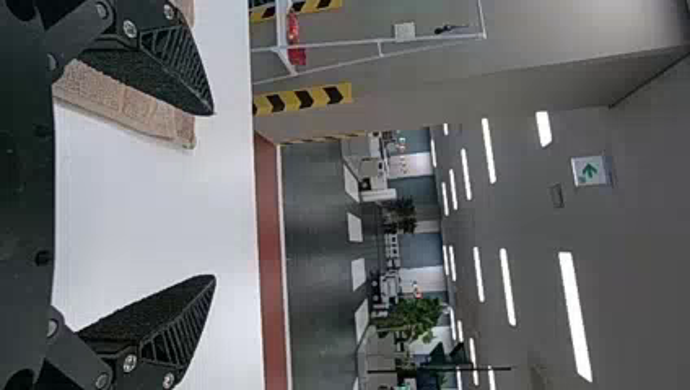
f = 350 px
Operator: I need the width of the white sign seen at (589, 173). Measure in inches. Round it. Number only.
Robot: 9
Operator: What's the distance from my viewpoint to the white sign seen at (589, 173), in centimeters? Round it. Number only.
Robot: 274
